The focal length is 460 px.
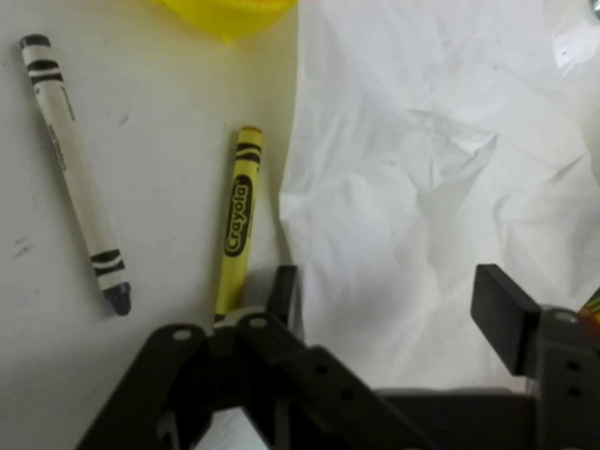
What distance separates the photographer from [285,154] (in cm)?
17.9

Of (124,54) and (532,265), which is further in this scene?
(532,265)

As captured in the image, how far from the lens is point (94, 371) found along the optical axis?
139 millimetres

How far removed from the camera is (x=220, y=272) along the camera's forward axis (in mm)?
156

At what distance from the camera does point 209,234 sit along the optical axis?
0.16 m

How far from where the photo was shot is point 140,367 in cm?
10.2

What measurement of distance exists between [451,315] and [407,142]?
7.8 cm

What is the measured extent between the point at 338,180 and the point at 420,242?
0.05 meters

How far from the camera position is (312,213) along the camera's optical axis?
0.18 m

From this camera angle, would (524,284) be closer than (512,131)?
Yes

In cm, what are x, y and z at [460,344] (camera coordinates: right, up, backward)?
(6.9, -5.1, -19.6)

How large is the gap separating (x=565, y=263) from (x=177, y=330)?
0.18 metres

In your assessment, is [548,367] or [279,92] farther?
[279,92]

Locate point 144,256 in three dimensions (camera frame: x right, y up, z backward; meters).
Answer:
(-0.051, -0.010, -0.151)

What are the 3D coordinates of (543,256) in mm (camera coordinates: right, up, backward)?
(114, -15, -214)

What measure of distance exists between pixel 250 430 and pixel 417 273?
0.299ft

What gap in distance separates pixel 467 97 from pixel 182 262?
0.518ft

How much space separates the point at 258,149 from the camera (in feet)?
0.55

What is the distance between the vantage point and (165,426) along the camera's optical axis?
0.09 meters

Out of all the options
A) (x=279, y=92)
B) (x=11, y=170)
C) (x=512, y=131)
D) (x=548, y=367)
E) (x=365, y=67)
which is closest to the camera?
(x=548, y=367)

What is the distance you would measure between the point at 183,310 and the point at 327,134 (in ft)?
0.29

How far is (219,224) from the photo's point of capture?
0.16m

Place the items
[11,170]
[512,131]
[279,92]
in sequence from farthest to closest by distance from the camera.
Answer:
[512,131] → [279,92] → [11,170]
